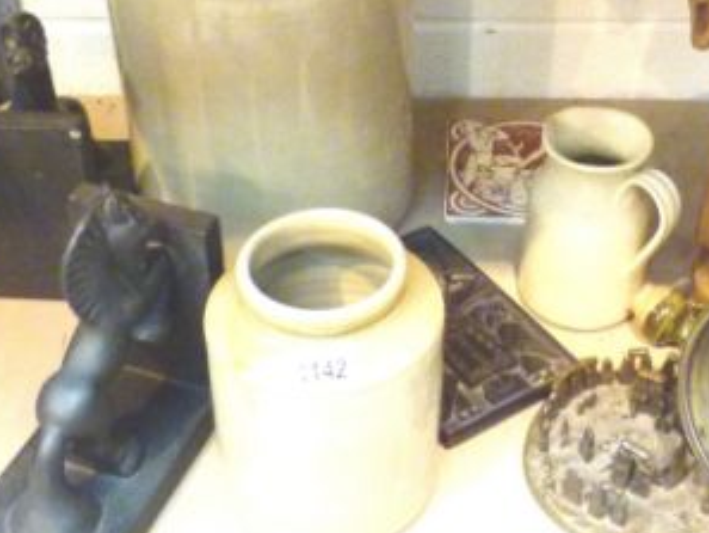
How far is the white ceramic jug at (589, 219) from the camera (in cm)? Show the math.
Edges: (598, 105), (598, 331)
Real size ≈ 14.6 cm
Size in pixels = 331 - 105 = 226 px
Focal length ≈ 1260 px
Distance from the camera = focal length × real size / size in pixels = 1260 × 14.6 / 226 = 81.4 cm
